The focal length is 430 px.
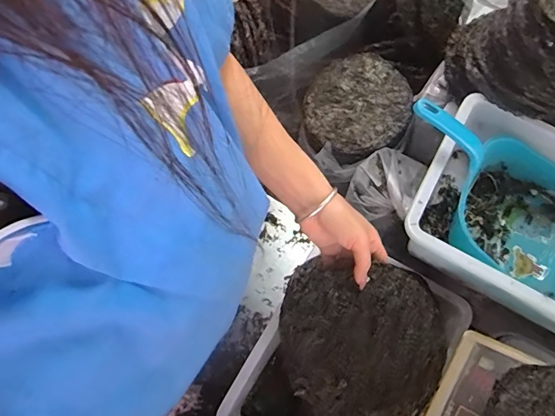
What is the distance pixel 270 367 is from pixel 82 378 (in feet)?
1.643

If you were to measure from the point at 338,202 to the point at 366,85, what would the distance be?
41.6cm

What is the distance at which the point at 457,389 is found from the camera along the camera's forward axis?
0.562 meters

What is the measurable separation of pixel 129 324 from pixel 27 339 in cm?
6.0

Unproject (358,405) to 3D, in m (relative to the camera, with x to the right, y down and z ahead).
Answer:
(0.098, 0.238, 0.518)

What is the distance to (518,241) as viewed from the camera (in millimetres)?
642

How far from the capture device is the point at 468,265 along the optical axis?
0.529 meters

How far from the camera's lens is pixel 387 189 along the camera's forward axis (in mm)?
702

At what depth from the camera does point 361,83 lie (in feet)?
2.678

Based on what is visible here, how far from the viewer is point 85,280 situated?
0.256m

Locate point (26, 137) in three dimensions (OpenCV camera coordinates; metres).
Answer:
(-0.114, -0.032, 0.207)

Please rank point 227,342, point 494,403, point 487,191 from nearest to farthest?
point 494,403 < point 487,191 < point 227,342

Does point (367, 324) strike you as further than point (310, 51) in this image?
No

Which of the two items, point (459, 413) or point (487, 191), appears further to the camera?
point (487, 191)

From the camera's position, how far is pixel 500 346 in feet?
1.835

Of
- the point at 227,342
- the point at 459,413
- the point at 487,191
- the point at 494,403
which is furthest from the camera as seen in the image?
the point at 227,342

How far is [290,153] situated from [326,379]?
27.8 centimetres

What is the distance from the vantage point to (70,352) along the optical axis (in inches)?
10.44

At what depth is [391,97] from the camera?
2.623 feet

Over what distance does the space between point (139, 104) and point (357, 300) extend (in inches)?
13.95

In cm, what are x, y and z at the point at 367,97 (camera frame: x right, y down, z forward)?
(17.1, -21.0, 80.9)

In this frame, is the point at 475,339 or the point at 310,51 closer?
the point at 475,339

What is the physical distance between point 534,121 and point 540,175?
3.73 inches
